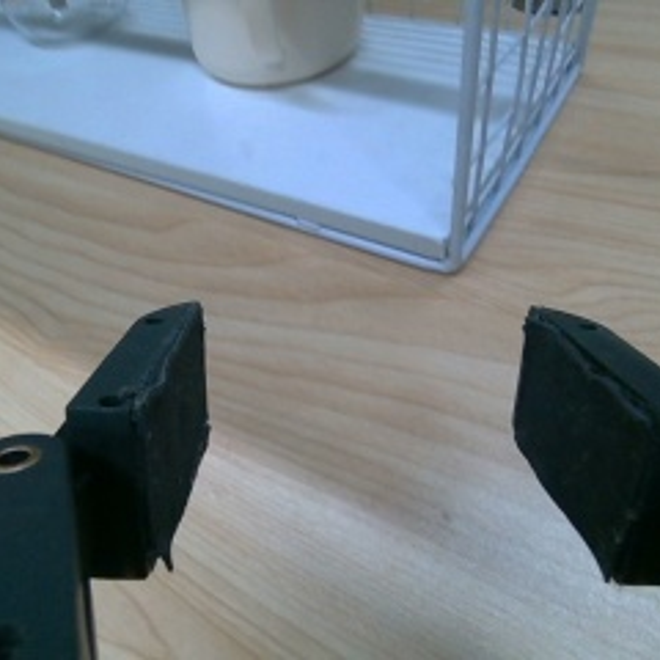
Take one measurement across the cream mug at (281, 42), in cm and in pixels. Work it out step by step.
Actual size ≈ 7.5 cm
Edges: (193, 42), (356, 42)
Apparent size = 356 - 193 = 163 px
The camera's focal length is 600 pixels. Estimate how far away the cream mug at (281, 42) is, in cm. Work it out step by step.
Depth = focal length × actual size / apparent size = 600 × 7.5 / 163 = 27.6 cm
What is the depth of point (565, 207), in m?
0.226
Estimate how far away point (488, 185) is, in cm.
22.1
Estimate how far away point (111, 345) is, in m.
0.209
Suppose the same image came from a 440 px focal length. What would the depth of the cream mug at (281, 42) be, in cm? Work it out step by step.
Depth = focal length × actual size / apparent size = 440 × 7.5 / 163 = 20.2 cm
